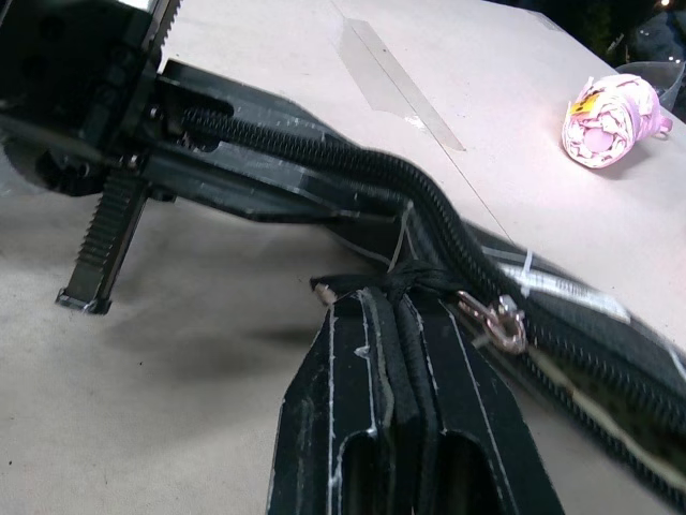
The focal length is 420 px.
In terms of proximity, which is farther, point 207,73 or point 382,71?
point 382,71

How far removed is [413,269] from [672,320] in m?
0.242

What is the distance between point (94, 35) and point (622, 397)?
136 mm

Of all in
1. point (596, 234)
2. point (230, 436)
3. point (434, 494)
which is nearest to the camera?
point (434, 494)

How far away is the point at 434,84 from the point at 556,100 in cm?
14.7

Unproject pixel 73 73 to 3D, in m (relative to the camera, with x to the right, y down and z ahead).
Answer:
(-0.061, -0.043, 0.096)

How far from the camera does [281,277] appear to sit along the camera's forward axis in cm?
18.1

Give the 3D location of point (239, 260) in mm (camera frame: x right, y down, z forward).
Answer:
(-42, 1, 180)

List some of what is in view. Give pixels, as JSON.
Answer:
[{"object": "pull cord", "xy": [378, 287]}]

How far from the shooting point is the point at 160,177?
4.35 inches

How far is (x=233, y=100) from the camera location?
4.40 inches

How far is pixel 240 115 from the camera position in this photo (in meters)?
0.110

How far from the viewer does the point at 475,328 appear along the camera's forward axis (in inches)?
3.56

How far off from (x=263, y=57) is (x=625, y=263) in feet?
0.945

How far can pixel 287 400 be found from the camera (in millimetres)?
63

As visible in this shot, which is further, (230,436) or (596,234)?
(596,234)

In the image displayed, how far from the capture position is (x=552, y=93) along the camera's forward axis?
422mm

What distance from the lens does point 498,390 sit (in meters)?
0.064
